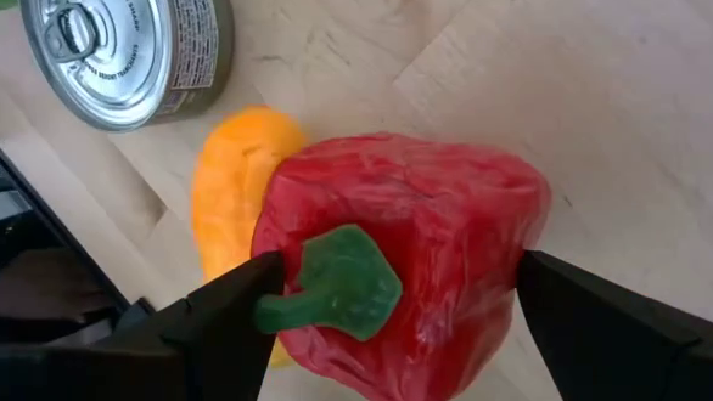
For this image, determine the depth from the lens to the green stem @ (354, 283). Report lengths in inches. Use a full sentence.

The green stem @ (354, 283) lies at roughly 3.4 in from the camera.

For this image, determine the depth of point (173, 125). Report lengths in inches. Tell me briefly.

Point (173, 125) lies at roughly 7.5 in from the camera.

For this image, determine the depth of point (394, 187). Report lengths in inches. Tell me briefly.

Point (394, 187) lies at roughly 3.5 in from the camera.

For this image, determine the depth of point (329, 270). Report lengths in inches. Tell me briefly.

Point (329, 270) lies at roughly 3.5 in from the camera.

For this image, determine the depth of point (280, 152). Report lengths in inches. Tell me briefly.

Point (280, 152) lies at roughly 5.5 in from the camera.

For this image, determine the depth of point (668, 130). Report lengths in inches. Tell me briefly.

Point (668, 130) lies at roughly 4.7 in from the camera.

